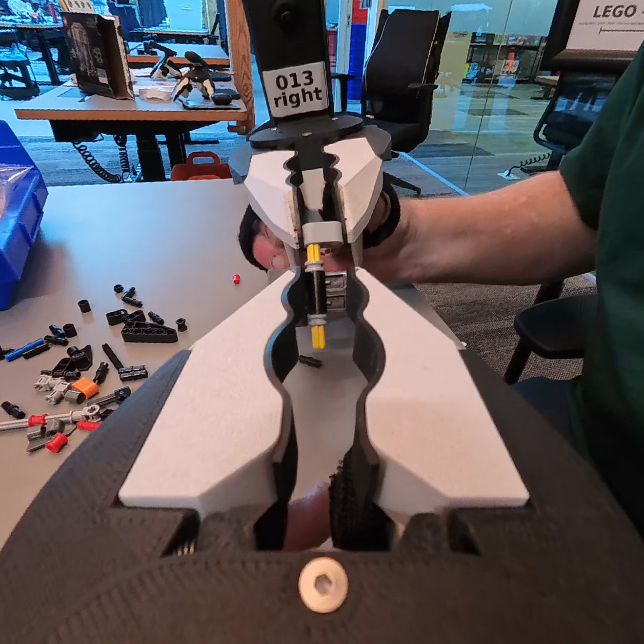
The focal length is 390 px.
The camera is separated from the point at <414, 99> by 219.1 cm.
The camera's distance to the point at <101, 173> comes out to 196.9 cm.
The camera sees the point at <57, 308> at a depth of 32.1 cm.
